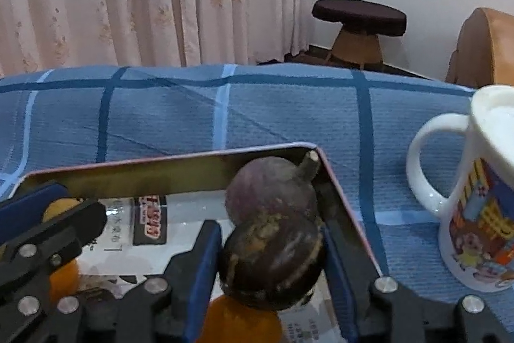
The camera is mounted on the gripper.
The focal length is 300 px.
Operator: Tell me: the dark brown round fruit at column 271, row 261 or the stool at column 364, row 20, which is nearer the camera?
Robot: the dark brown round fruit
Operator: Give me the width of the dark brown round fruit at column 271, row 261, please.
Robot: approx. 4 cm
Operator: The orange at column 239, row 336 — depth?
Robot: approx. 10 cm
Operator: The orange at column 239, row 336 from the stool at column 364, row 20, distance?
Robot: approx. 182 cm
